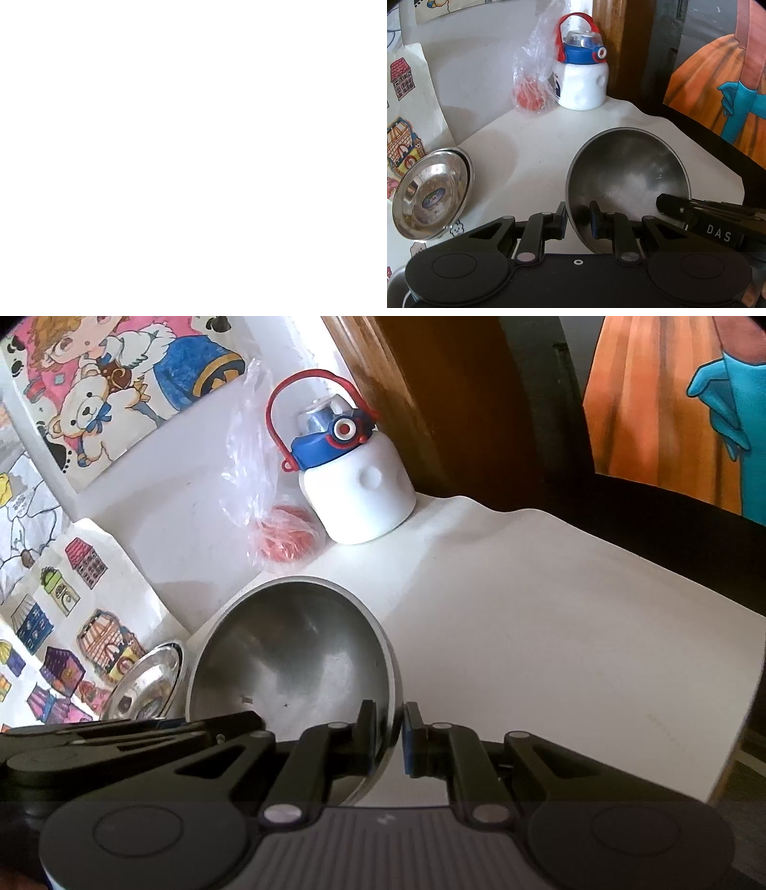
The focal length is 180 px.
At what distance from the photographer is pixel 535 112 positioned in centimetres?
33.7

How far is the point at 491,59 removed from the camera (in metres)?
0.259

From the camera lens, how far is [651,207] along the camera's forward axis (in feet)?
0.576

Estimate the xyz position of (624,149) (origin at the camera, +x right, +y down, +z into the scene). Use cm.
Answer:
(4.6, -1.3, 17.1)

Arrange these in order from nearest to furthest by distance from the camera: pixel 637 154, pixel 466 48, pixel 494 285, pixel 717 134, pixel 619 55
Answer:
pixel 494 285
pixel 637 154
pixel 466 48
pixel 619 55
pixel 717 134

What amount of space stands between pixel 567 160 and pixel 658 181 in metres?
0.143

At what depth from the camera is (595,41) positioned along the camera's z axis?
26.2 cm

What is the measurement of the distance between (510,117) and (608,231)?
32.3cm

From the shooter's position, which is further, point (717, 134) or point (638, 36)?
point (717, 134)

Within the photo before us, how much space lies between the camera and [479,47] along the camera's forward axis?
225 mm

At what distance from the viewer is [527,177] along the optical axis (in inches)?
9.87

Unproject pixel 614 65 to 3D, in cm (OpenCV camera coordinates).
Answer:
(8.7, -22.9, 36.6)

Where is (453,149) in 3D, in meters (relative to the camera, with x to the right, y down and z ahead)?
(-0.207, -0.023, 0.241)

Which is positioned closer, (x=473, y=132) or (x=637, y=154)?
(x=637, y=154)

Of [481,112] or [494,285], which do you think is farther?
[481,112]

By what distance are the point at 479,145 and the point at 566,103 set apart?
0.621ft

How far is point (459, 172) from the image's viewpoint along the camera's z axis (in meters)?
0.222

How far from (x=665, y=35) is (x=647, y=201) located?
52.9 centimetres

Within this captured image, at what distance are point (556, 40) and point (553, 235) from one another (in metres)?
0.293

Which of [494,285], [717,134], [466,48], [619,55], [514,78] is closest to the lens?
[494,285]

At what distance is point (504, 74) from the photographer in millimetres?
302

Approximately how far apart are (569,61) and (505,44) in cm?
13.3

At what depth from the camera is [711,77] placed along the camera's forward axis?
0.384m
